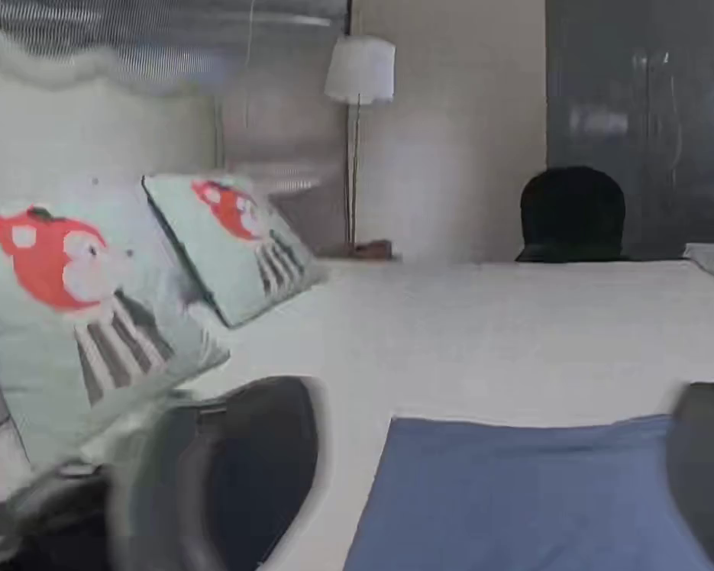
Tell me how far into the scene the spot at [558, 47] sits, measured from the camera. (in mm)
Somewhere near 2254 mm.

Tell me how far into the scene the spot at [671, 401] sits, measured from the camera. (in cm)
48 cm from the camera.

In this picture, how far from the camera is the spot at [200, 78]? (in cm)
Roughly 144 cm.

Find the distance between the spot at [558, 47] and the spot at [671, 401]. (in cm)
About 259 cm.

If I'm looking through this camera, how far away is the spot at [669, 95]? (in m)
Approximately 2.09 m.

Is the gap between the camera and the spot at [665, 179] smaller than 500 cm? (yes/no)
yes

